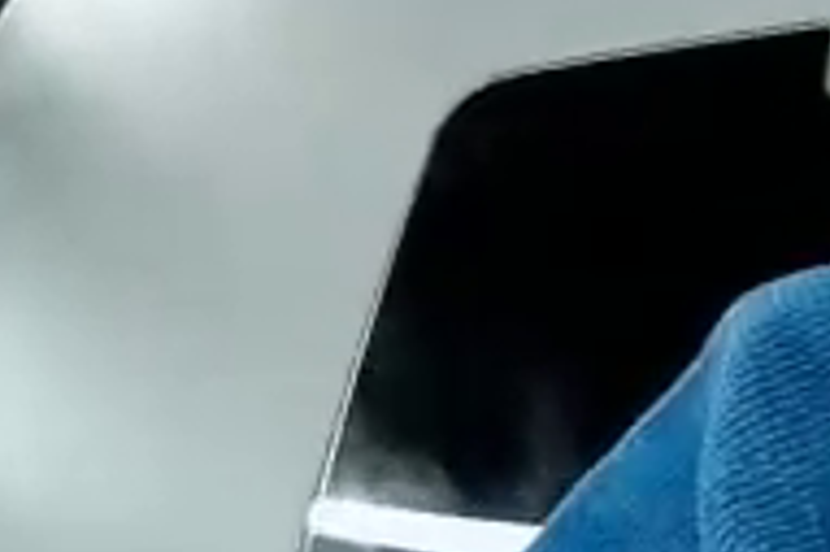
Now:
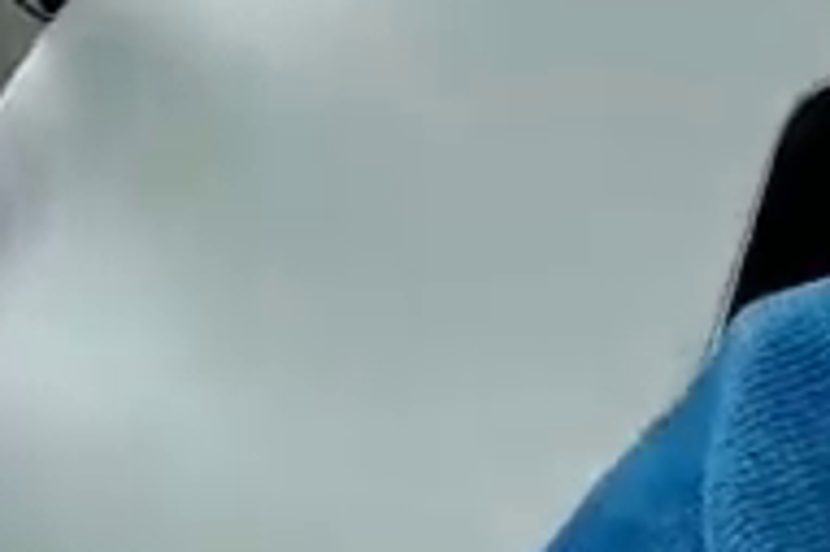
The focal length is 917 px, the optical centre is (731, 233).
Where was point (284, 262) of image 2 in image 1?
[142, 292]
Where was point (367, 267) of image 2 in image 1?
[203, 285]
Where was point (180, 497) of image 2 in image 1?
[72, 502]
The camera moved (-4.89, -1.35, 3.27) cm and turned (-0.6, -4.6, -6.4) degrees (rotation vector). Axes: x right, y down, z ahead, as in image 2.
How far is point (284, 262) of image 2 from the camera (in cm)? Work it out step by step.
Same point in image 1: (142, 292)
Lens distortion: too large to triangulate
Estimated depth ≈ 25.8 cm
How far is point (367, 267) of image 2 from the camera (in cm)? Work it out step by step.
Same point in image 1: (203, 285)
Lens distortion: too large to triangulate
Estimated depth ≈ 24.1 cm
